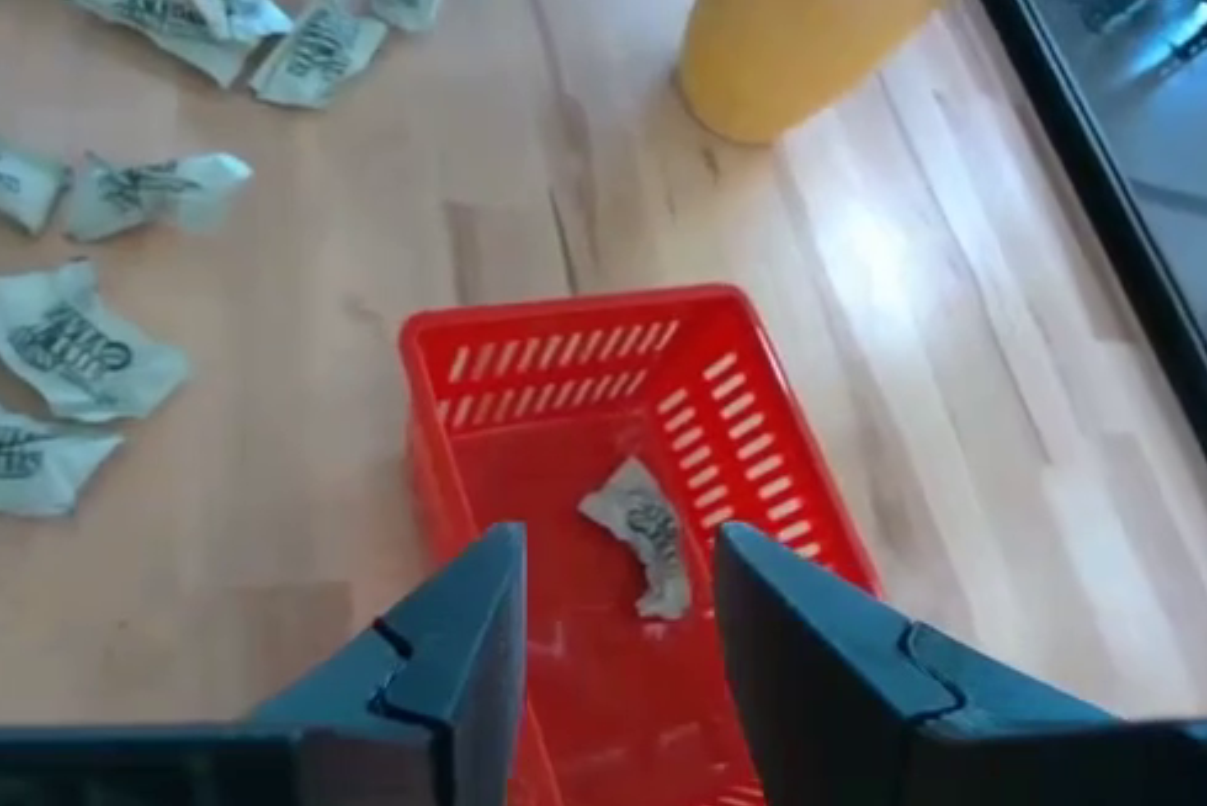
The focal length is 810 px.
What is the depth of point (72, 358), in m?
0.210
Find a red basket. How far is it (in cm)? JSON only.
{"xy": [562, 385], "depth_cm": 24.8}
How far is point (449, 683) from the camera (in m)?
0.064
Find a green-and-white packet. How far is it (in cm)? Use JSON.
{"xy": [104, 373], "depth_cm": 21.2}
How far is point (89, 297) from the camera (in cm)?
22.0
